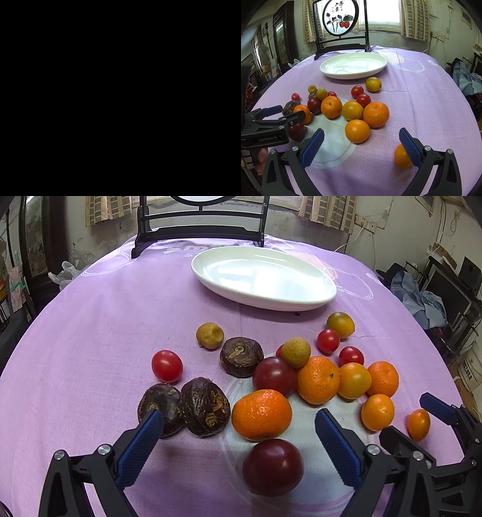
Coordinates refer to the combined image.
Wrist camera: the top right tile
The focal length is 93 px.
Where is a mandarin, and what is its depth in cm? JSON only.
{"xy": [376, 113], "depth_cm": 14.3}
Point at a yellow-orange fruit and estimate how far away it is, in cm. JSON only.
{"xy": [351, 110], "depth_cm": 16.0}
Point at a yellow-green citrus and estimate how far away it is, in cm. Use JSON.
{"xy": [373, 84], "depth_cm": 22.0}
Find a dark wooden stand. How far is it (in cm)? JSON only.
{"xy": [340, 45], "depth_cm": 49.6}
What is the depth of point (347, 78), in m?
0.250
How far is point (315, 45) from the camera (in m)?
1.084
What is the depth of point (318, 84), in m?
0.277
